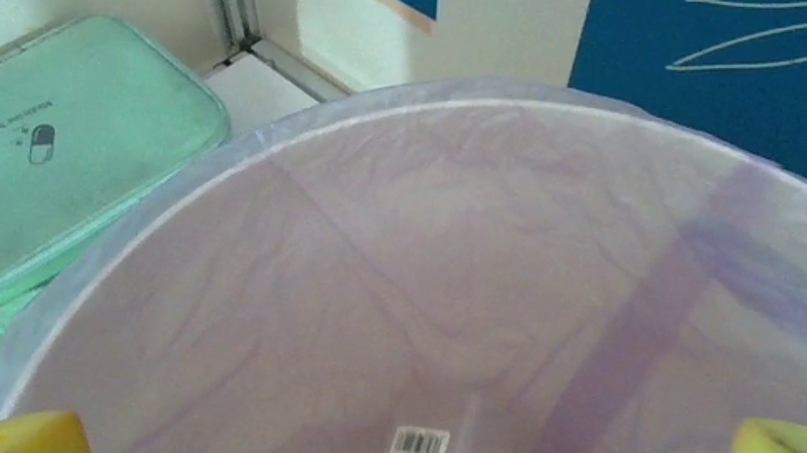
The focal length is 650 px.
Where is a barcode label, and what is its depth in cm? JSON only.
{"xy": [415, 442], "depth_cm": 33.5}
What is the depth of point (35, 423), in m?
0.084
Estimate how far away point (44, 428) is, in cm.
8.4
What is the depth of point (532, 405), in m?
0.360
